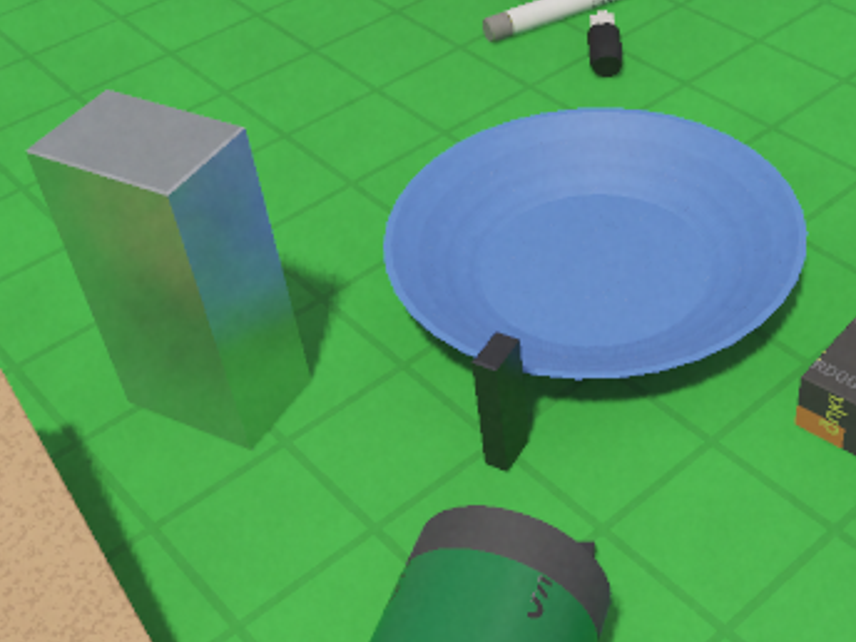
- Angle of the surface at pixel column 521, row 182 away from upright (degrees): 61 degrees
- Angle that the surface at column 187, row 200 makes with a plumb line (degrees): 0 degrees
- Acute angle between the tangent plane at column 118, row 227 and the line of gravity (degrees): 0 degrees
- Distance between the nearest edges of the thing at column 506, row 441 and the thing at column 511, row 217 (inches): 0.3 inches
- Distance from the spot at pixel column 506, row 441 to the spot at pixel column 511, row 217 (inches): 5.2 inches
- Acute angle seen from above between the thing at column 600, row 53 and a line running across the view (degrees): 88 degrees
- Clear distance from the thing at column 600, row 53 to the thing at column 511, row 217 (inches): 2.4 inches
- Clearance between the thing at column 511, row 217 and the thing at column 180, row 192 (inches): 1.5 inches
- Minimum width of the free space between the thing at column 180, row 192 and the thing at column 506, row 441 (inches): 3.1 inches
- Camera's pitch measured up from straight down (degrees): 47 degrees
